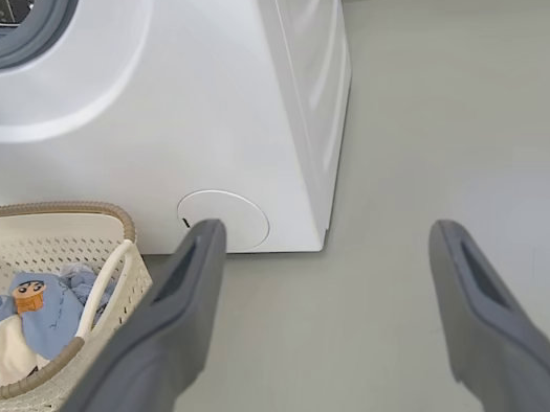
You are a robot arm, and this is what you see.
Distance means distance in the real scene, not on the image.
* **the point at (x=175, y=78) distance from the point at (x=99, y=87):** 9.1 centimeters
* **depth of the point at (x=327, y=176):** 61.0 centimeters
* **sensor-to-point at (x=99, y=87) distance:** 49.6 centimeters
* **camera range to the point at (x=175, y=78):** 45.2 centimeters
* **the point at (x=116, y=165) observed depth:** 54.8 centimeters
* **straight-line distance the point at (x=411, y=248) to the point at (x=386, y=284):** 5.8 centimeters
